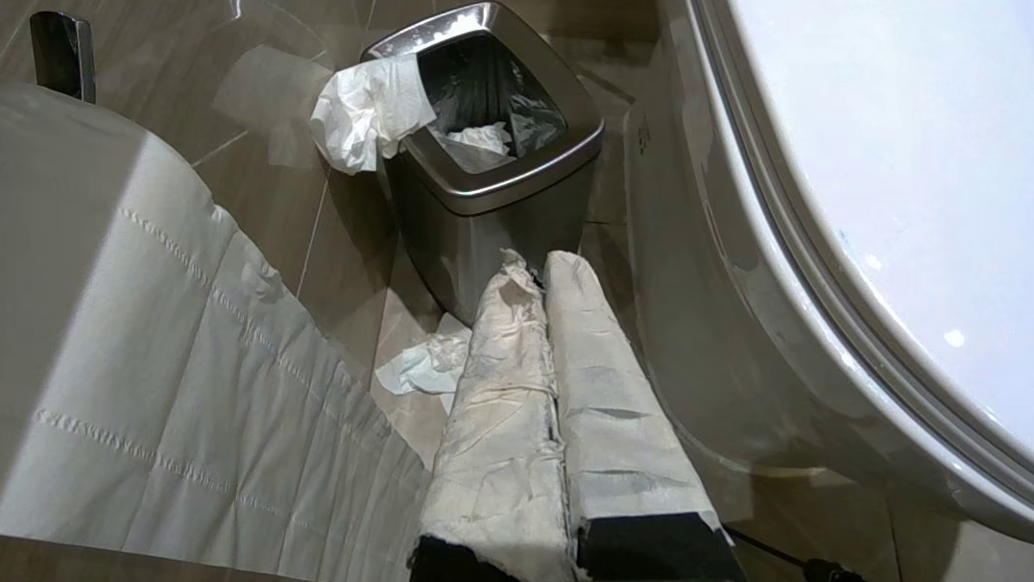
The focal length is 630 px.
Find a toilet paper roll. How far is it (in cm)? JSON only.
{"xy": [46, 342], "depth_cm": 13.8}
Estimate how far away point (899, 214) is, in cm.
32.5
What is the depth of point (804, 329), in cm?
34.6
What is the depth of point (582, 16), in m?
0.99
